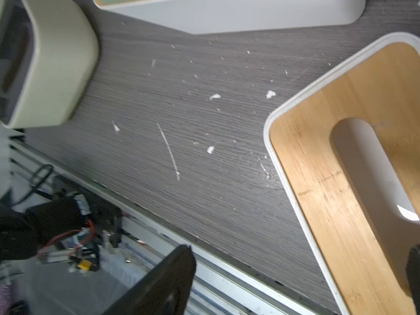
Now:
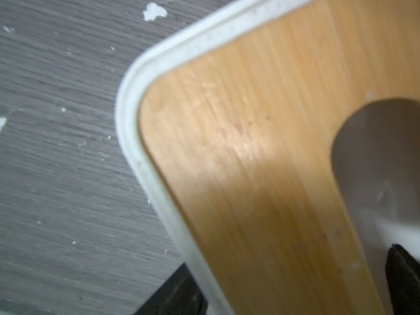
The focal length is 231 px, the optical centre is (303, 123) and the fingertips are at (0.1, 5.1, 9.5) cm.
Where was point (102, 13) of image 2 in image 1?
[251, 98]
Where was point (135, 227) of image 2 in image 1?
[261, 200]
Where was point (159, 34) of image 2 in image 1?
[272, 103]
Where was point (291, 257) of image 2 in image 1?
[321, 184]
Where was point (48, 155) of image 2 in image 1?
[227, 163]
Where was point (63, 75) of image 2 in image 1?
[235, 125]
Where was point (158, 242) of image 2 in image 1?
[271, 210]
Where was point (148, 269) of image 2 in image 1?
[266, 226]
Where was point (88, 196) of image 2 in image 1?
[241, 183]
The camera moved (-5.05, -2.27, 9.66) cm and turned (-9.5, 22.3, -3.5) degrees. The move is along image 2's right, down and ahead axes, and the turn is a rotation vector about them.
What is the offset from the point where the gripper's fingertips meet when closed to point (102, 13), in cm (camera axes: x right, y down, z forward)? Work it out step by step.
Match in image 1: (251, 98)
Lens distortion: small
Without the rotation = (251, 98) rotated by (9.5, -22.3, 3.5) degrees = (140, 42)
Parallax in x = 140 - 102 = 38 px
Pixels from centre = 140 - 303 = -163 px
Depth = (focal length * move right - pixels from centre * move ahead) / parallax = (231 * (-5.05) - (-163) * 9.66) / 38 = (-1166.55 - (-1574.58)) / 38 = 408.03 / 38 = 10.7 cm
Right of the camera ≈ -9.3 cm
Down from the camera ≈ -4.8 cm
From the fingertips = (right, down, depth) - fingertips = (-9.3, -4.8, 10.7) - (0.1, 5.1, 9.5) = (-9.4, -9.9, 1.2) cm
If I closed now, would that point be between the fingertips? no
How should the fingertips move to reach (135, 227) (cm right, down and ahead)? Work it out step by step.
Match in image 1: (261, 200)
Lens distortion: small
Without the rotation = (261, 200) rotated by (9.5, -22.3, 3.5) degrees = (155, 162)
Parallax in y = 162 - 227 = -65 px
Pixels from centre = 162 - 123 = 39 px
Depth = (focal length * move down - pixels from centre * move ahead) / parallax = (231 * (-2.27) - 39 * 9.66) / (-65) = (-524.37 - 376.74) / (-65) = -901.11 / (-65) = 13.9 cm
Right of the camera ≈ -10.1 cm
Down from the camera ≈ 5.8 cm
From the fingertips = (right, down, depth) - fingertips = (-10.1, 5.8, 13.9) - (0.1, 5.1, 9.5) = (-10.2, 0.7, 4.4) cm
If I closed now, would that point be between the fingertips? no
